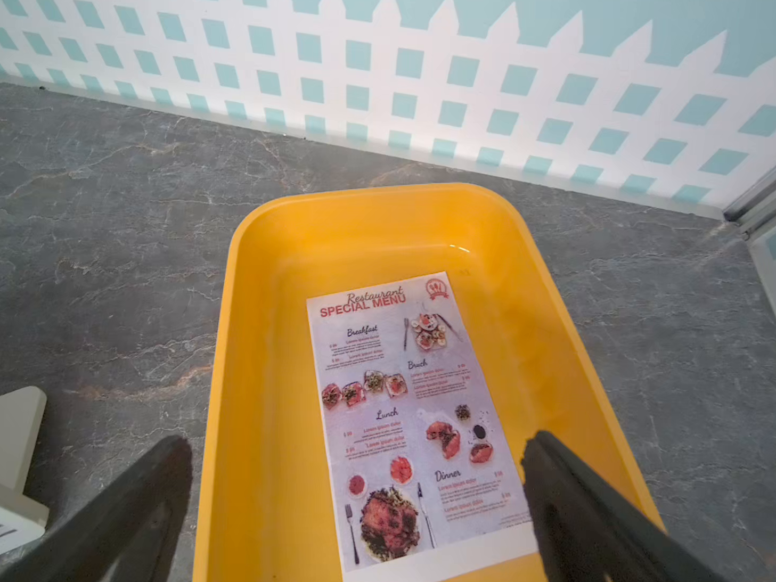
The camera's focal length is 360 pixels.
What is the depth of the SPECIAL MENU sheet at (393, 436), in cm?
28.8
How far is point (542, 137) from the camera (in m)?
0.44
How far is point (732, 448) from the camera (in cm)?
28.5
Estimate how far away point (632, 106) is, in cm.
39.2
